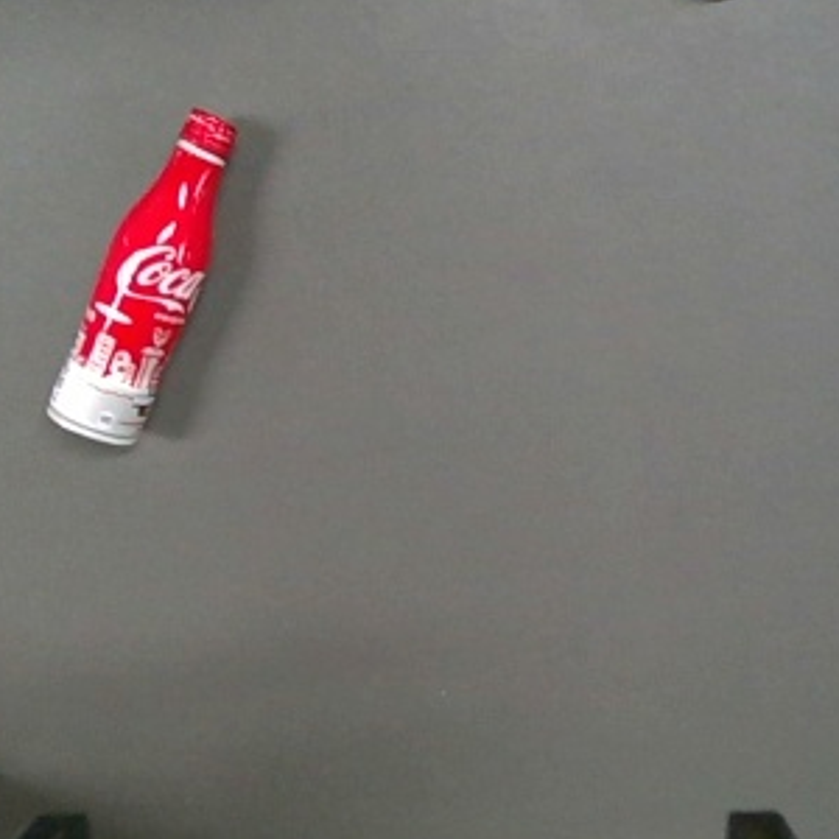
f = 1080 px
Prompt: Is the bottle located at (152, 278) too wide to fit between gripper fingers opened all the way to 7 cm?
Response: No

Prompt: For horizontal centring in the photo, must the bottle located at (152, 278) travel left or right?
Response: Right

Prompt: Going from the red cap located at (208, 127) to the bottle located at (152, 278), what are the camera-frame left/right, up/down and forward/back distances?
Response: 3.1 cm left, 7.9 cm down, 0.6 cm forward

